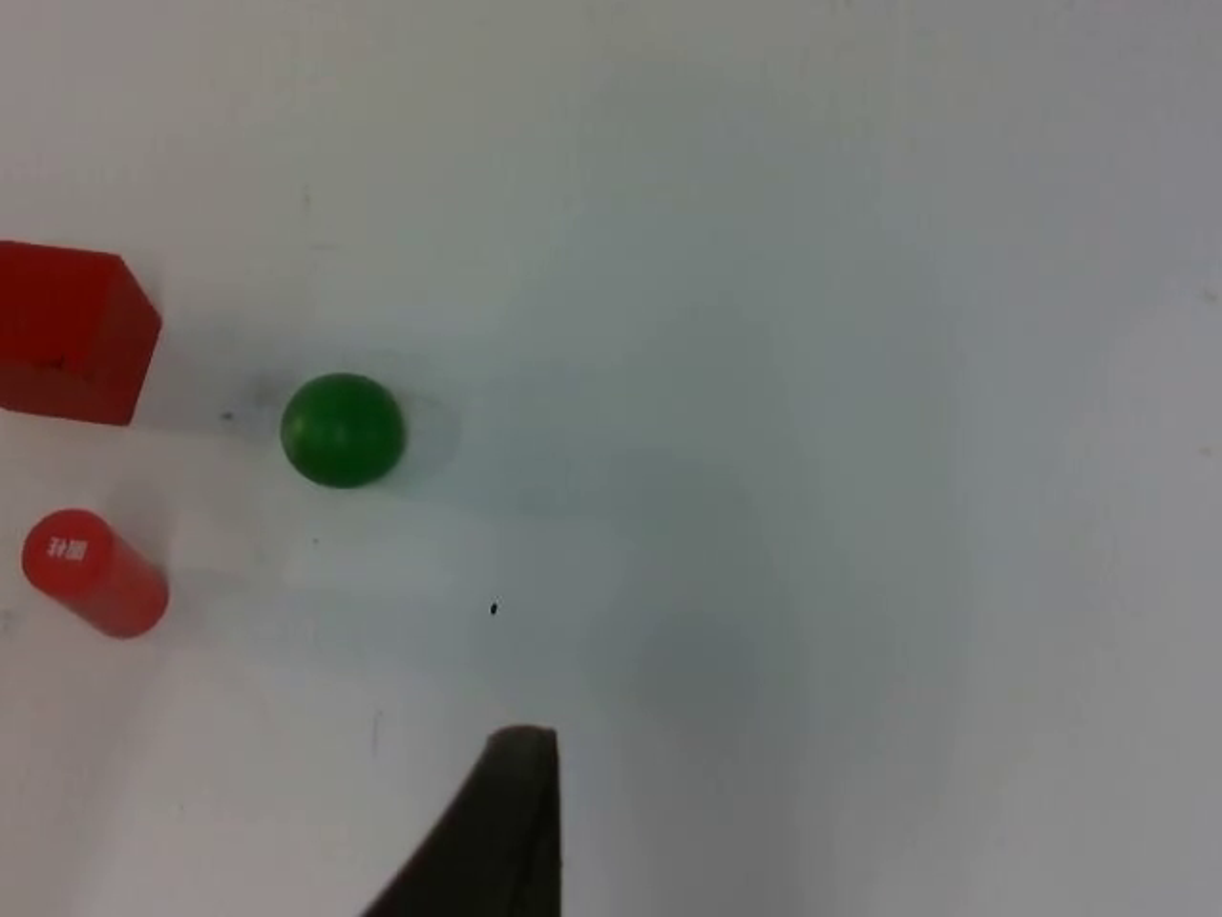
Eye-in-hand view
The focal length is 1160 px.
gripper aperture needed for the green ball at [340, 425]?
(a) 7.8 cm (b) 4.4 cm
b
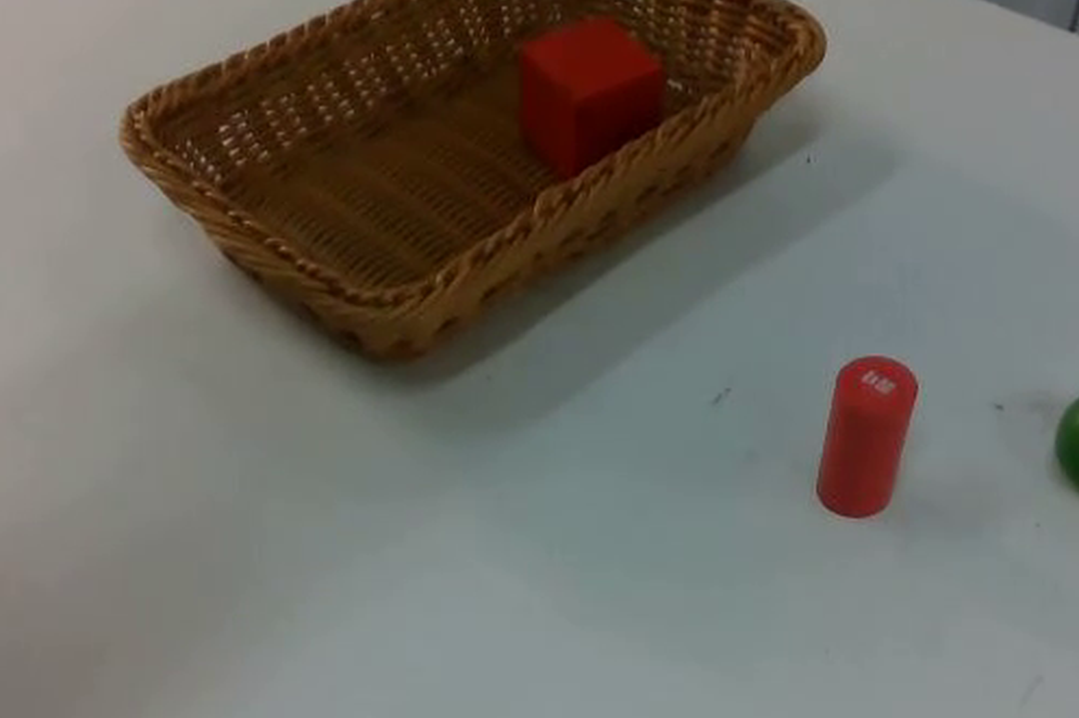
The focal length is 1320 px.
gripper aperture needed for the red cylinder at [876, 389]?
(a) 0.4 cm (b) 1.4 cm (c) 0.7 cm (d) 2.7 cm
d
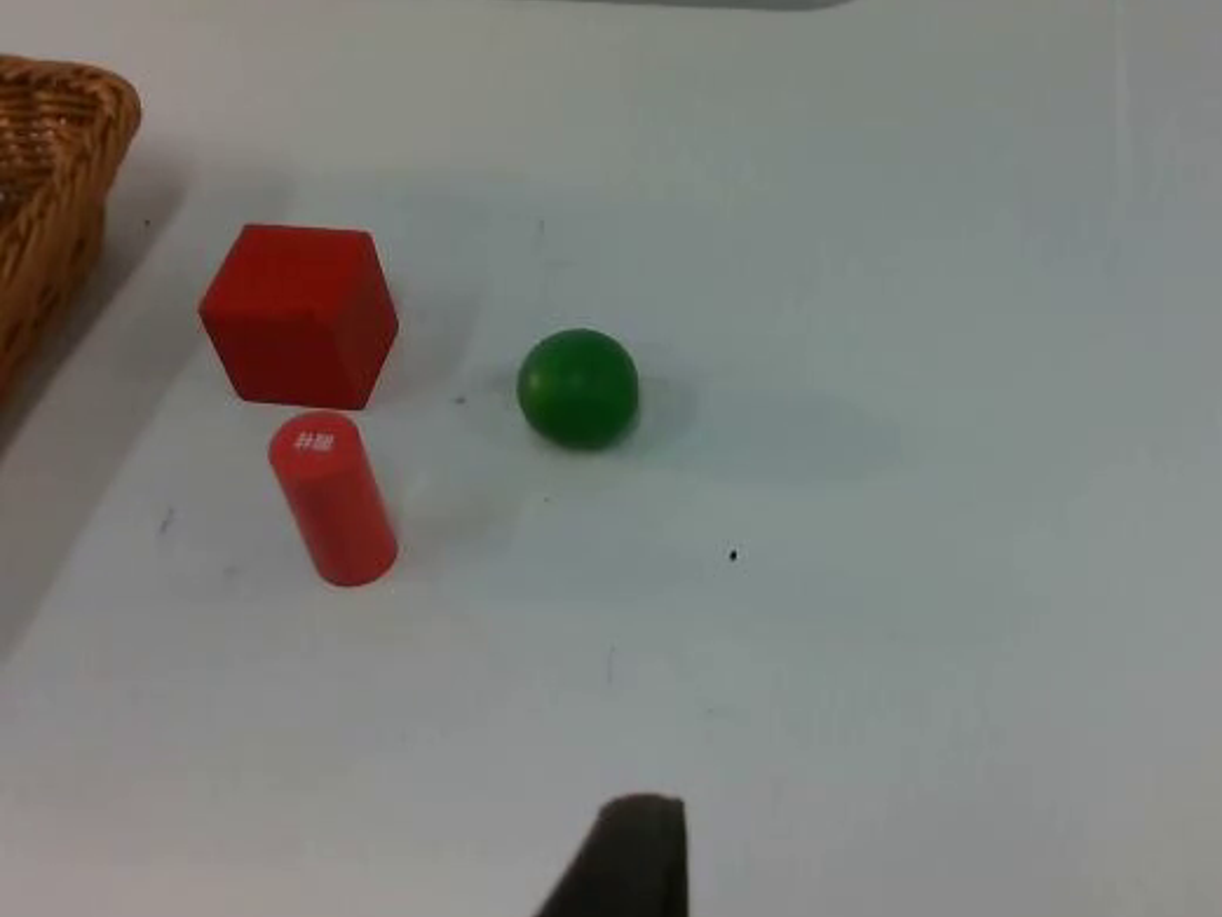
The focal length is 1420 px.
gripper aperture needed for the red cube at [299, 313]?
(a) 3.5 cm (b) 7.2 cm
b
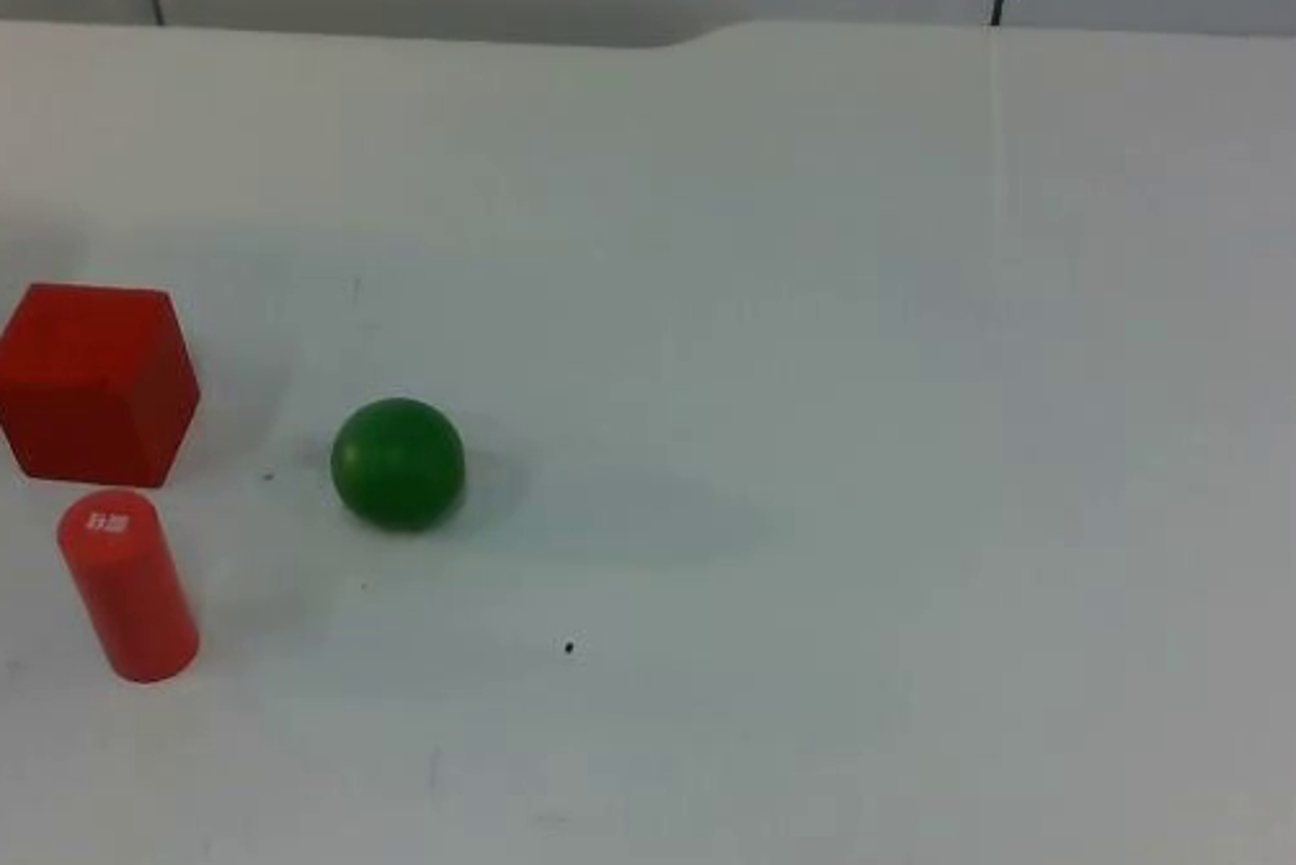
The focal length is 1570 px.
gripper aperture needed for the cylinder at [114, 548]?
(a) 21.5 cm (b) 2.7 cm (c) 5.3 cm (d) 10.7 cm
b
